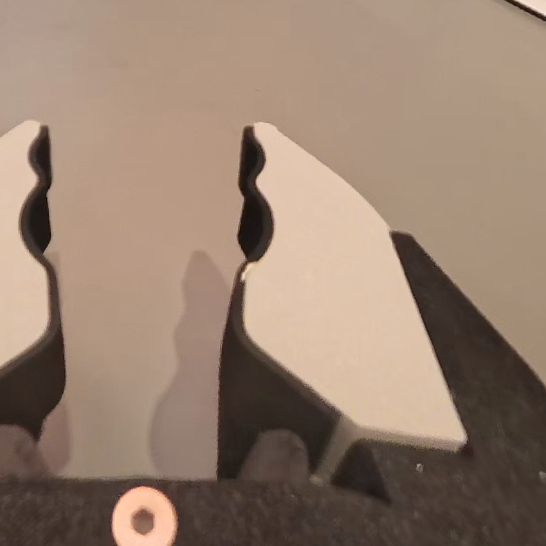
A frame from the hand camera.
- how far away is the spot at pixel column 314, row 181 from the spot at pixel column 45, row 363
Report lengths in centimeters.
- 6.3 cm
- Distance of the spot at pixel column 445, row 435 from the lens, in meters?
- 0.073 m
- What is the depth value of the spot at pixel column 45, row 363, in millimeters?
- 69 mm
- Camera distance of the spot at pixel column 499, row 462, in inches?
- 2.8 in
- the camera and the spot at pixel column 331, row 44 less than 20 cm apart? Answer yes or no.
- no
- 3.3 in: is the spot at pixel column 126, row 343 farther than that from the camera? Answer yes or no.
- yes
